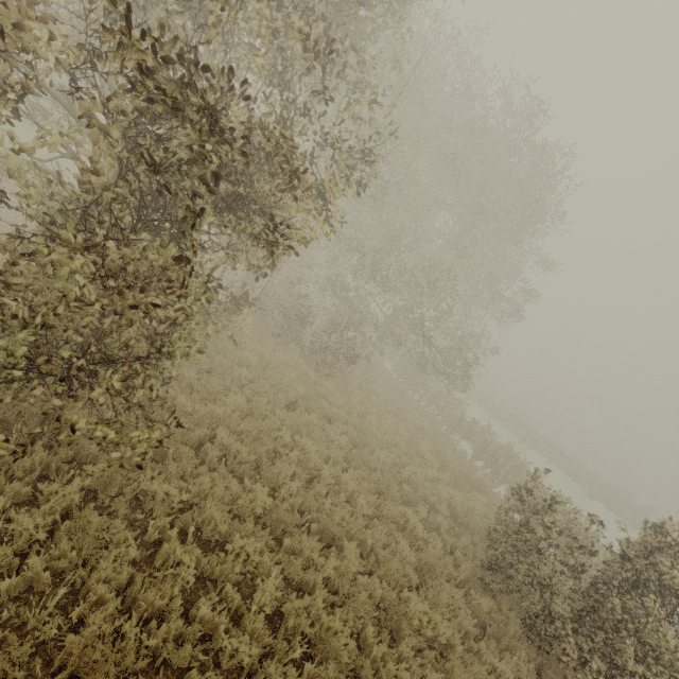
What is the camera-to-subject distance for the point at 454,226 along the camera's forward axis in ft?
63.3

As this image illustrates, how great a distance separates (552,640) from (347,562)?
4936 millimetres

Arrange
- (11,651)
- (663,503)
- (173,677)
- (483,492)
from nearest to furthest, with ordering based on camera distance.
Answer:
(11,651)
(173,677)
(483,492)
(663,503)

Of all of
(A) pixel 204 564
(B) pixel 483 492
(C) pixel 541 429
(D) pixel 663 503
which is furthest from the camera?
(D) pixel 663 503

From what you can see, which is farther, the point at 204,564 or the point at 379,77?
the point at 379,77

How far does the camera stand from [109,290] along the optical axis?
11.0 feet

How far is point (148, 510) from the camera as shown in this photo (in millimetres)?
5172

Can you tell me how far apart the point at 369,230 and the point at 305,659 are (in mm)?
16944

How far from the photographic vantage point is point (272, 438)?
8352mm

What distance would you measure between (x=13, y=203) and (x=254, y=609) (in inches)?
607

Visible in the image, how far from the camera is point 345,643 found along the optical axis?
4.72 meters

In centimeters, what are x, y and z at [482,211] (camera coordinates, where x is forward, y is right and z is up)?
(1496, 629, 563)

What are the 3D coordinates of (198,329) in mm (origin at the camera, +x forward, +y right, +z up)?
(4203, -1740, 125)

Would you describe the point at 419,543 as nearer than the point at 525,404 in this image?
Yes

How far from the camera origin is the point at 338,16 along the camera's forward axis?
7.00 metres

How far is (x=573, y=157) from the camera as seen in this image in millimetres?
14180

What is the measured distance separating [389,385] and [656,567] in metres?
13.1

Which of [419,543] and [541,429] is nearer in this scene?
[419,543]

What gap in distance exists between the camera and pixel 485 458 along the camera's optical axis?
18172mm

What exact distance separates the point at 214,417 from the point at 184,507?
2068mm

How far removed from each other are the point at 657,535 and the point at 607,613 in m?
2.00

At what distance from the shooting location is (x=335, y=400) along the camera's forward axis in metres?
12.5

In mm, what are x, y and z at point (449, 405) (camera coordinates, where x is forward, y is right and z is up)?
(19344, 6256, -3778)
